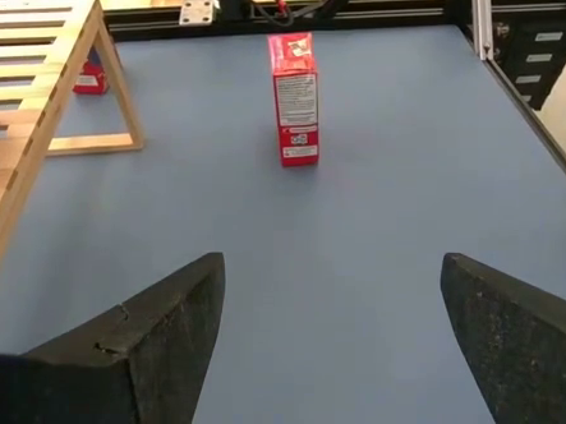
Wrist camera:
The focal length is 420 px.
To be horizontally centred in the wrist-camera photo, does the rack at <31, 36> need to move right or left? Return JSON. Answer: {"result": "right"}
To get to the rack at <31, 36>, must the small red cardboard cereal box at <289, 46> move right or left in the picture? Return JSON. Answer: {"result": "left"}
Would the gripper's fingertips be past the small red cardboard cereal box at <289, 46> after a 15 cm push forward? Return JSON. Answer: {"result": false}
